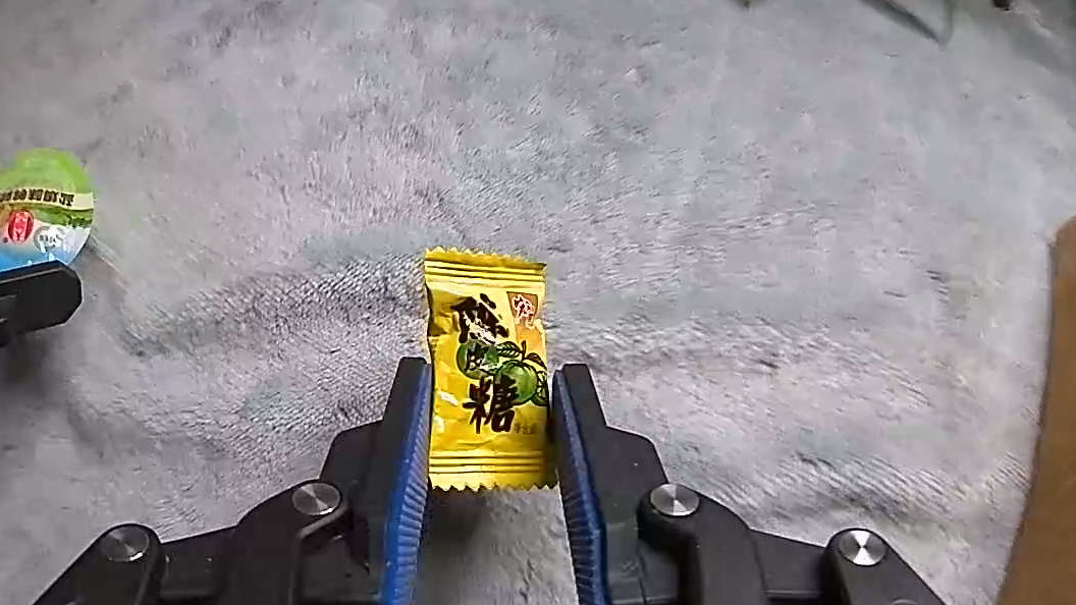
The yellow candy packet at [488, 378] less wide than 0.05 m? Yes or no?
Yes
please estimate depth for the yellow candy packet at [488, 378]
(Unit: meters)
The yellow candy packet at [488, 378] sits about 0.120 m away.
